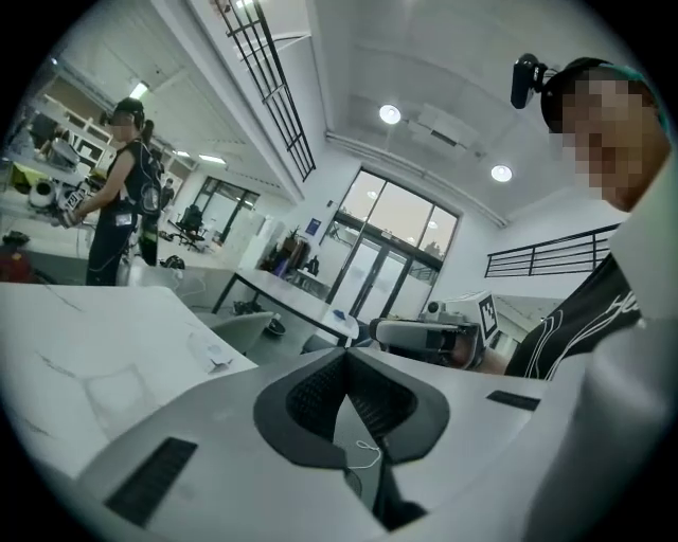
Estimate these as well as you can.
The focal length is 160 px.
**Question:** How far does the trash @ (213, 355) sit from the point at (283, 340)? Answer in m.
**Answer:** Close to 1.68 m.

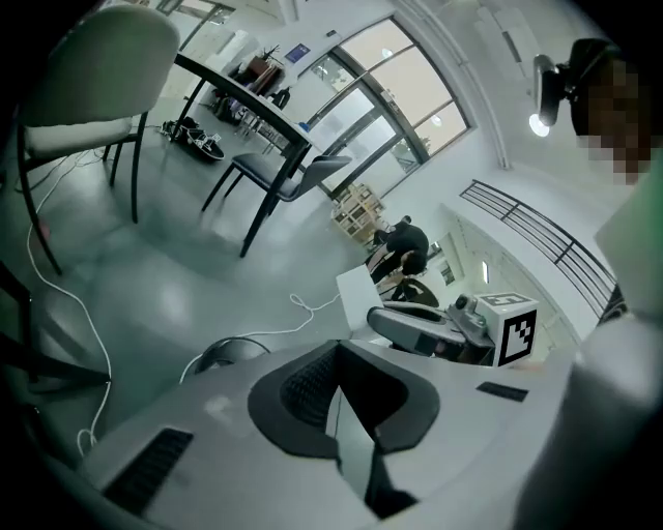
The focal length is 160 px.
**Question:** How far does the bin @ (224, 356) sit from the point at (309, 138)? Answer in m.
**Answer:** Close to 0.94 m.

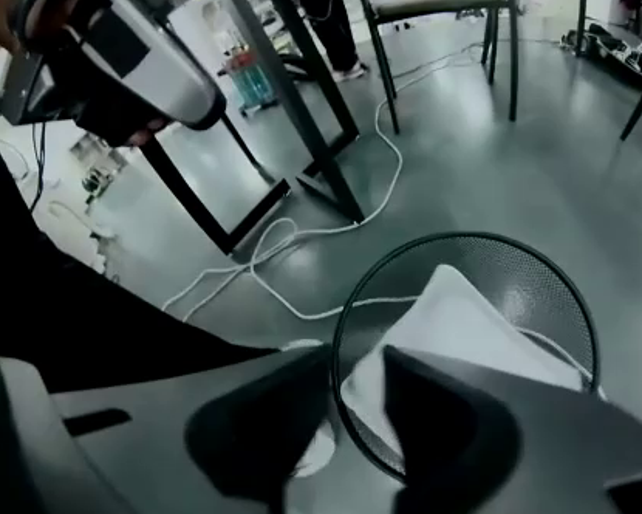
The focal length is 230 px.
**Question:** How far does the point at (427, 92) sit from the point at (286, 316)? Answer in m.
**Answer:** Close to 1.09 m.

